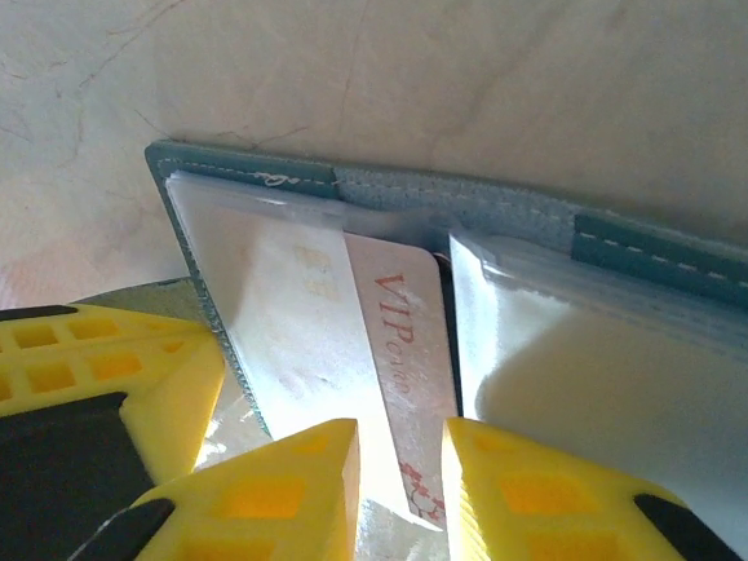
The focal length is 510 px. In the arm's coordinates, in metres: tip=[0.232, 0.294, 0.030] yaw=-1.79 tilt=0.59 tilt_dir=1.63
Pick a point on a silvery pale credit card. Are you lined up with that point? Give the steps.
Silvery pale credit card: at (395, 275)
Going straight down, the gripper lands at: (429, 402)
Error right in the picture ≈ -0.007 m
Error up in the picture ≈ 0.028 m
Picture right, in the arm's axes = (cos(yaw), sin(yaw)) = (cos(-1.79), sin(-1.79)) = (-0.217, -0.976)
Picture up, in the arm's axes = (-sin(yaw), cos(yaw)) = (0.976, -0.217)
Move = error right × picture right + error up × picture up = -0.007 × (-0.217, -0.976) + 0.028 × (0.976, -0.217) = (0.029, 0.001) m
Target = tip + move = (0.232, 0.294) + (0.029, 0.001) = (0.261, 0.295) m
Length of the move = √(0.029² + 0.001²) = 0.029 m
Lined up (within 0.02 m)? 0.029 ≥ 0.02, so no
